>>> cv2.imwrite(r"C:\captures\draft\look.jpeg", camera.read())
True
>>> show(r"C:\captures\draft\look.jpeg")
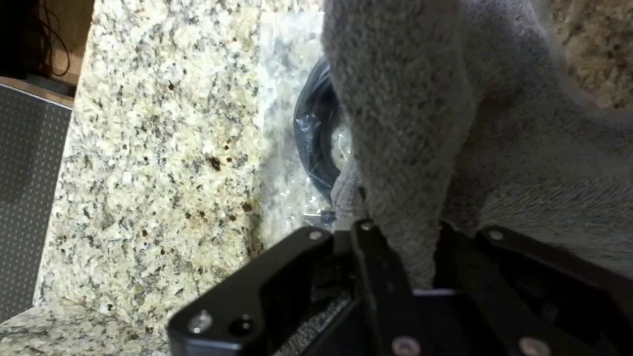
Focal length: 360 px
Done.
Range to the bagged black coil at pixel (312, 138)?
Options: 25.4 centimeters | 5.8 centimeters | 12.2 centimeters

25.4 centimeters

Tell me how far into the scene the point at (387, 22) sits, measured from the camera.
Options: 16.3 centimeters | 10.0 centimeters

10.0 centimeters

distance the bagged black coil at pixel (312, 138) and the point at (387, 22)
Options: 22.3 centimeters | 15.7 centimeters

15.7 centimeters

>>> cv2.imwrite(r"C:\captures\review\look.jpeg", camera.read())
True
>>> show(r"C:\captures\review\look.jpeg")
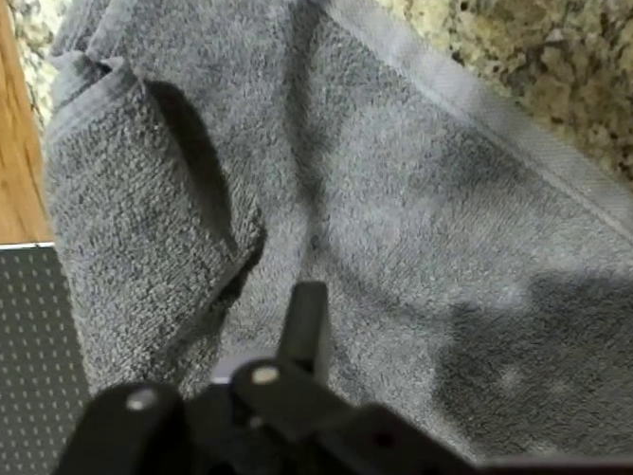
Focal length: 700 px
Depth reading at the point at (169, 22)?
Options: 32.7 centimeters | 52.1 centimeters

32.7 centimeters

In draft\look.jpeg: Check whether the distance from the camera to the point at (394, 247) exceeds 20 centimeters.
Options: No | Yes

No

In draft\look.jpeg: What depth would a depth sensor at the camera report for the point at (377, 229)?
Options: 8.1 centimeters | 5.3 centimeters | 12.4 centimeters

12.4 centimeters

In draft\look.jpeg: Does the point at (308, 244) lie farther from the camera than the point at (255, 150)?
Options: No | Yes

No

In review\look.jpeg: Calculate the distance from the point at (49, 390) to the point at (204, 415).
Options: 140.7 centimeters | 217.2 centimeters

140.7 centimeters

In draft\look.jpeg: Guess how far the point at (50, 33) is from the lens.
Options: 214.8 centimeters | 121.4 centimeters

121.4 centimeters

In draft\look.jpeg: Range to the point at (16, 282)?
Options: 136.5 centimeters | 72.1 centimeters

136.5 centimeters

